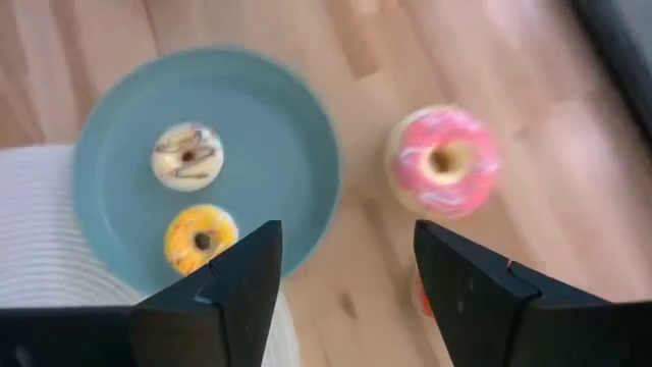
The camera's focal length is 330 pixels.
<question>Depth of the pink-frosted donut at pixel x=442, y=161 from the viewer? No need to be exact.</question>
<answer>24 cm</answer>
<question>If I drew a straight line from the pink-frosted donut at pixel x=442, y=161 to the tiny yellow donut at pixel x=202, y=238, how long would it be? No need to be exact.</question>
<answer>18 cm</answer>
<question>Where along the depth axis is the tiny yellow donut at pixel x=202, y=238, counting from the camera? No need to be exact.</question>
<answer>22 cm</answer>
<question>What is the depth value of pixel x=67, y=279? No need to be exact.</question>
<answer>23 cm</answer>
